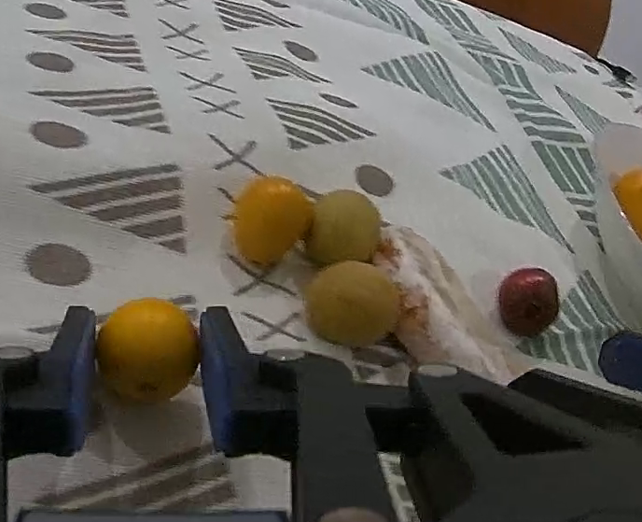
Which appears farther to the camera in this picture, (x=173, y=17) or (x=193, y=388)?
(x=173, y=17)

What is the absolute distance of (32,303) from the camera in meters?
0.17

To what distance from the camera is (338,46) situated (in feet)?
1.17

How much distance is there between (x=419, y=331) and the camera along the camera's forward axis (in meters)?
0.21

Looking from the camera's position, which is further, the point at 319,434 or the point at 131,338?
the point at 131,338

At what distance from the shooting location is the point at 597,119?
46.8cm

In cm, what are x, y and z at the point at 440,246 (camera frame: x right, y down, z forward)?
(4.7, -0.5, 26.8)

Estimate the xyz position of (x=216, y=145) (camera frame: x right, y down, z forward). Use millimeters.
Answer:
(-36, -40, 238)

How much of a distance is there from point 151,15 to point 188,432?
209mm

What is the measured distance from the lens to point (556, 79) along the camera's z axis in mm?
479

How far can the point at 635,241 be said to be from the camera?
0.27 metres

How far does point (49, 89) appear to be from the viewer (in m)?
0.22

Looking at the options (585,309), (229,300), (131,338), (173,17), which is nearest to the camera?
(131,338)

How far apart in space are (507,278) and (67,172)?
0.16 metres

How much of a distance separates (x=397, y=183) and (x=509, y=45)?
0.907 ft

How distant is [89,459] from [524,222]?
22.4 centimetres

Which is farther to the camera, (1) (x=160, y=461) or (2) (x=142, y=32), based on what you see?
(2) (x=142, y=32)

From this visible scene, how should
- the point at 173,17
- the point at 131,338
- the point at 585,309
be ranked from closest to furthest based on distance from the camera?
the point at 131,338 < the point at 585,309 < the point at 173,17

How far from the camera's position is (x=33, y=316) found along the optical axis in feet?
0.55

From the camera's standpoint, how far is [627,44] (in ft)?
3.81

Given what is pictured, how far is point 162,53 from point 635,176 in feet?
0.80

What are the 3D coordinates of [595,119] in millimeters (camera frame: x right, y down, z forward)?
(201, -92, 466)

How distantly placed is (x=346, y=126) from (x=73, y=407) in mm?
209
